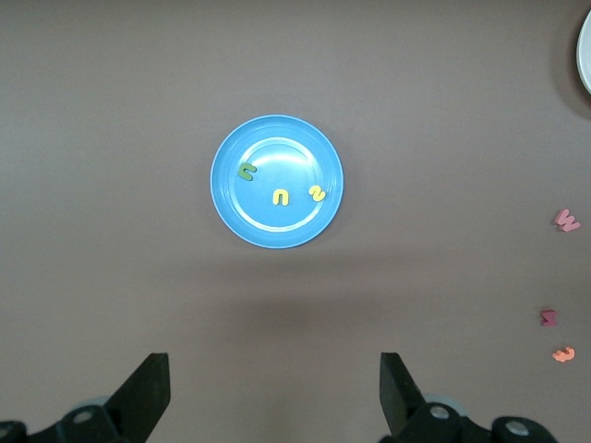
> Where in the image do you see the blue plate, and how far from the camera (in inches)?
(277, 138), 21.3 in
